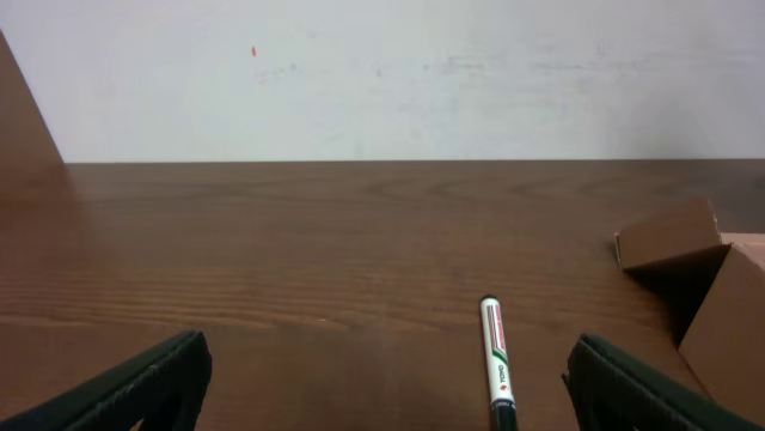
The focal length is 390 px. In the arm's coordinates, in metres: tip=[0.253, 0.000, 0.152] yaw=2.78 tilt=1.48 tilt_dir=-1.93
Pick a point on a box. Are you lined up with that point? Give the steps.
Box: at (675, 244)
Going straight down, the gripper lands: below the image
Error right in the image ≈ 0.224 m
Error up in the image ≈ 0.181 m
Image right, in the arm's axes = (cos(yaw), sin(yaw)) = (cos(2.78), sin(2.78)) = (-0.935, 0.354)
Image up, in the arm's axes = (-sin(yaw), cos(yaw)) = (-0.354, -0.935)
Move = error right × image right + error up × image up = 0.224 × (-0.935, 0.354) + 0.181 × (-0.354, -0.935) = (-0.274, -0.090) m
Goal = tip + move = (0.253, 0.000) + (-0.274, -0.090) = (-0.021, -0.090) m
Distance to move = √((-0.274)² + (-0.090)²) = 0.288 m
Lined up (within 0.02 m)? 0.288 ≥ 0.02, so no
